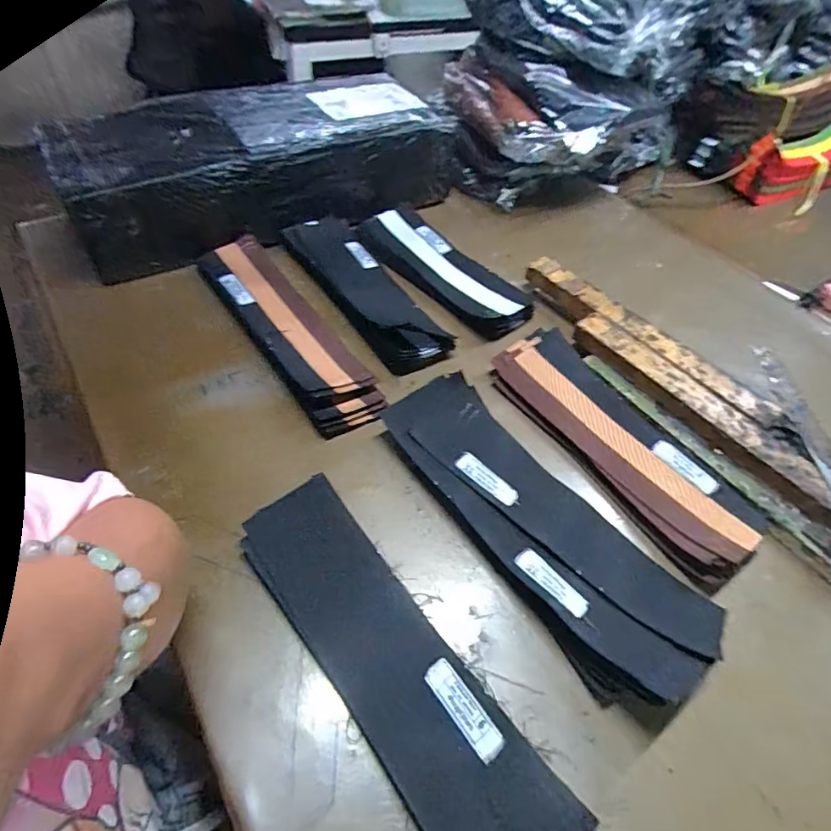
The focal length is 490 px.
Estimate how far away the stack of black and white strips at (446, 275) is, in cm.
64.9
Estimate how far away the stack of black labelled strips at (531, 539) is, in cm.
42.8
